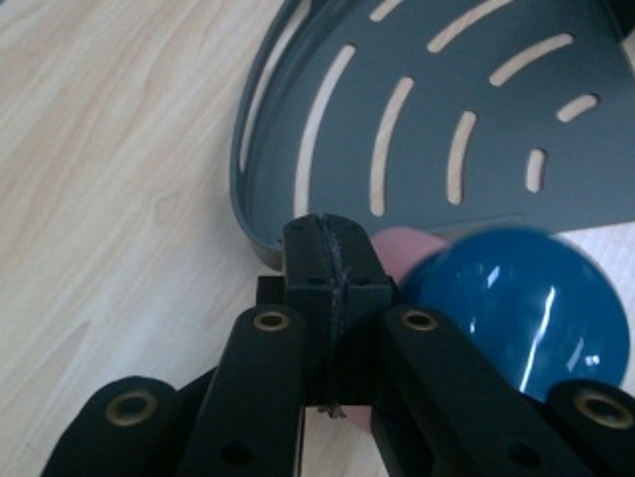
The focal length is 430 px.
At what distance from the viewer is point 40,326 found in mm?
216

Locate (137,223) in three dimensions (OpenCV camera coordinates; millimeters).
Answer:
(-100, -8, 232)

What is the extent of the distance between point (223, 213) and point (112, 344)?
0.089 metres

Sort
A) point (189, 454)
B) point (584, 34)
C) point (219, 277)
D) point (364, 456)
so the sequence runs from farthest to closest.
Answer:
1. point (584, 34)
2. point (219, 277)
3. point (364, 456)
4. point (189, 454)

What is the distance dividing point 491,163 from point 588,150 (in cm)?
5.1

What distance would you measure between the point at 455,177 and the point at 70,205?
8.46 inches

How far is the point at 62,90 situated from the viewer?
25.6 centimetres

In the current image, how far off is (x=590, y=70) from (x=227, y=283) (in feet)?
0.759

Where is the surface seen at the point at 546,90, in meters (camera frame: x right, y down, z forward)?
(0.126, -0.082, 0.249)

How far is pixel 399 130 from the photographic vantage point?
24.4 centimetres

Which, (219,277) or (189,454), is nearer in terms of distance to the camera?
(189,454)

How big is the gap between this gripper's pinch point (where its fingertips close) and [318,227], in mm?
13

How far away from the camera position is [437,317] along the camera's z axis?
7.9cm

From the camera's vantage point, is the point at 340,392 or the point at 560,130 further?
the point at 560,130

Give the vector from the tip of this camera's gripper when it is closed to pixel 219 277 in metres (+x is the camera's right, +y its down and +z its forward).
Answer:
(-0.052, 0.013, 0.110)

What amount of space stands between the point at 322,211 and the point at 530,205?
0.107 metres

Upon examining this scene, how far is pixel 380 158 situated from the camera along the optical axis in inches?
9.41

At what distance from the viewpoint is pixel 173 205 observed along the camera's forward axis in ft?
0.770

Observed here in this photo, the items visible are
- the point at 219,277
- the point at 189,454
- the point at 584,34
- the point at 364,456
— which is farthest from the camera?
the point at 584,34

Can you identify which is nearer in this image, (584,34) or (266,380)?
(266,380)

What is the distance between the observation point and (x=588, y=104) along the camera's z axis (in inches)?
9.70

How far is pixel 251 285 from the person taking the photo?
0.222m

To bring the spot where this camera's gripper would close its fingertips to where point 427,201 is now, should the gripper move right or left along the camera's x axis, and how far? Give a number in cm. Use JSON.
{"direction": "right", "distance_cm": 5.8}

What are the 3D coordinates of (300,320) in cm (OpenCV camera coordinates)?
(-0.3, 1.4, 7.5)

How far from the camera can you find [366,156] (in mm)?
239

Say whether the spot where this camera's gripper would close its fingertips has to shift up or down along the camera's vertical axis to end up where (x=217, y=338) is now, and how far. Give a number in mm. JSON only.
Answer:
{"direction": "down", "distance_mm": 43}

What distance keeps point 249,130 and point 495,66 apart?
0.145 m
